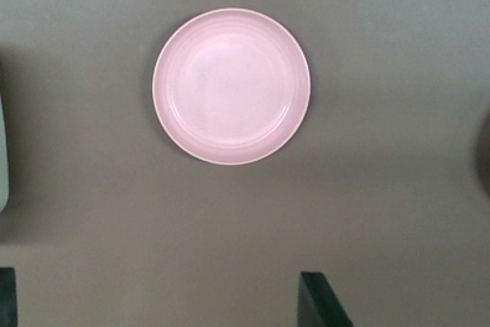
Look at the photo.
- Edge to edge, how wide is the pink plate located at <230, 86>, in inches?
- ~8.0 in.
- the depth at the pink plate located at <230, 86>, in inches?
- ~24.8 in.
